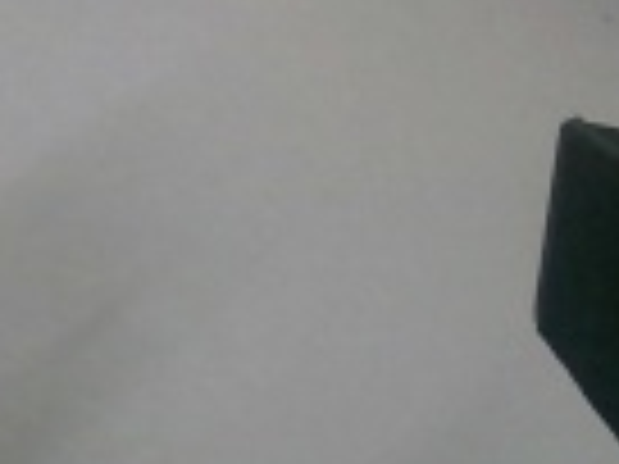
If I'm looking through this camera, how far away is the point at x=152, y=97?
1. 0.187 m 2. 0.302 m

1. 0.187 m

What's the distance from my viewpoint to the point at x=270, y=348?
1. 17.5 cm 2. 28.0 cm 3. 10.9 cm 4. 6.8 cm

1. 17.5 cm

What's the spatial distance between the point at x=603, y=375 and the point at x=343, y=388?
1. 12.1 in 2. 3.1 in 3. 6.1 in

2. 3.1 in

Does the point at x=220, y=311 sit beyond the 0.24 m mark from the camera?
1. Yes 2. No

2. No

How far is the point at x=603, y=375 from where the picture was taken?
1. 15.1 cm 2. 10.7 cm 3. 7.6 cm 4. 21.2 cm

2. 10.7 cm

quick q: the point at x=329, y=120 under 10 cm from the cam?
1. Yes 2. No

2. No

